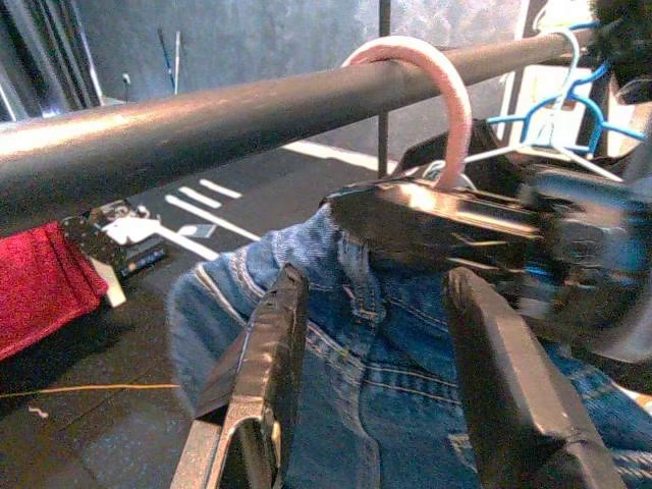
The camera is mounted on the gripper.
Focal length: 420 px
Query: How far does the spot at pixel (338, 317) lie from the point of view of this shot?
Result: Roughly 208mm.
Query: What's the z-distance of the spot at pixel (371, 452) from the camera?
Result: Roughly 225mm.
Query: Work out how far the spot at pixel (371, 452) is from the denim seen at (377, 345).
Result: Roughly 66mm.
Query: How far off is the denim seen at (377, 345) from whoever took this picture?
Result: Roughly 205mm.
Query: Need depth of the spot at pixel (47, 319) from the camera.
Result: Roughly 962mm.
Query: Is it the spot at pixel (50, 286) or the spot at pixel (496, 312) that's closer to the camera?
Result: The spot at pixel (496, 312).
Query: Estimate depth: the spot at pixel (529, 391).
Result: Roughly 65mm.
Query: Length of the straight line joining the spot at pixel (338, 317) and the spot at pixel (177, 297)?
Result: Roughly 106mm.
